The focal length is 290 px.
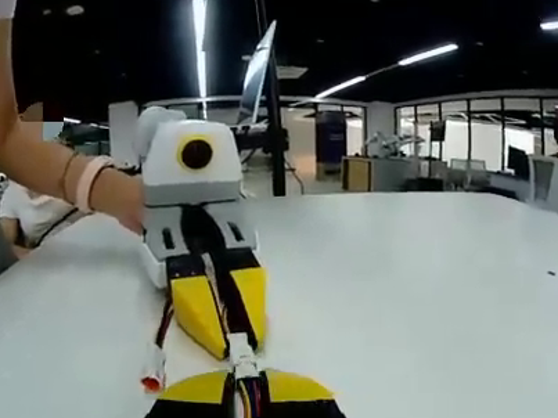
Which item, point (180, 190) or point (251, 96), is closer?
point (180, 190)

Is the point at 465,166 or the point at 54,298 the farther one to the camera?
the point at 465,166

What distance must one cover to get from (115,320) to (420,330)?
19.9 cm

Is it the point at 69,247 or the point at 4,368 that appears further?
the point at 69,247

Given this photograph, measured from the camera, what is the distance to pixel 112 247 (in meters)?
0.318

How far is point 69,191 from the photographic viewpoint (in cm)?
25.5

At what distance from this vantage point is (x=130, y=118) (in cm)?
530.6

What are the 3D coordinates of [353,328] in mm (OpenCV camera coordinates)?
(47, 71, 164)

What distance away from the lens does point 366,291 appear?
213 mm

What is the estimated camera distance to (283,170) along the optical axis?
0.805 metres

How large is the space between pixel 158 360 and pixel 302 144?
19.448 feet

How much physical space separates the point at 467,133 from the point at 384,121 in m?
1.855

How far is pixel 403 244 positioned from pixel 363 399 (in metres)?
0.245

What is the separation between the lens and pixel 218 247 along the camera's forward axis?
20.3 centimetres

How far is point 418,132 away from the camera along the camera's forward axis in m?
5.716

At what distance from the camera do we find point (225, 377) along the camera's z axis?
0.099 metres

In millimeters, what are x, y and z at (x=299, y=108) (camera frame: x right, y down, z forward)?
(466, -2076, 5843)
